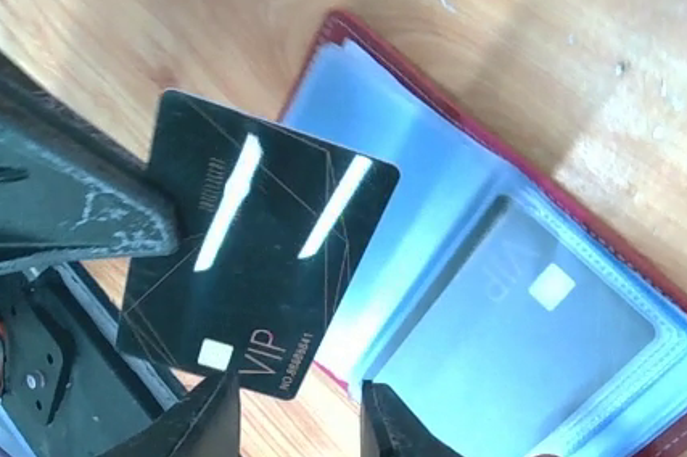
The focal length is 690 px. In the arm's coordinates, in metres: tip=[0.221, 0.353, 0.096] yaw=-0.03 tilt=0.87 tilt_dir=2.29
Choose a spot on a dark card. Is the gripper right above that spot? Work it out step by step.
Dark card: pixel (282, 198)
Going straight down, the gripper lands at: (460, 316)
Error right in the image: about -0.016 m
Error up in the image: about 0.040 m
Image right, in the arm's axes = (cos(yaw), sin(yaw)) = (cos(-0.03), sin(-0.03)) = (1.000, -0.030)
Image up, in the arm's axes = (-sin(yaw), cos(yaw)) = (0.030, 1.000)
Move = error right * image right + error up * image up = -0.016 * (1.000, -0.030) + 0.040 * (0.030, 1.000) = (-0.015, 0.040) m
Target = tip + move = (0.221, 0.353) + (-0.015, 0.040) = (0.206, 0.393) m
Distance to move = sqrt((-0.015)^2 + 0.040^2) = 0.043 m
Lined up (within 0.02 m)? 0.043 >= 0.02, so no
